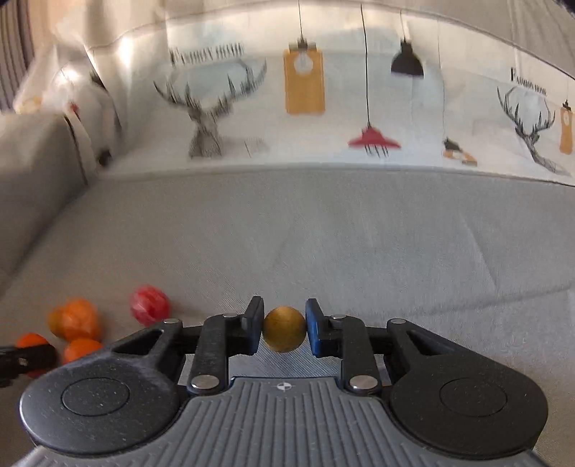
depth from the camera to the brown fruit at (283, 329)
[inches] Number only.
4.8
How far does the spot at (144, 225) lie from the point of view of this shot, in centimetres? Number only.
26.9
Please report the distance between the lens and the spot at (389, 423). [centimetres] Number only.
4.1
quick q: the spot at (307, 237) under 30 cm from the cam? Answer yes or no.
Yes
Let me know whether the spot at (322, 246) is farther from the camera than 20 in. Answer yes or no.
No
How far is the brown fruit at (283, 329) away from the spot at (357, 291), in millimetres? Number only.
96
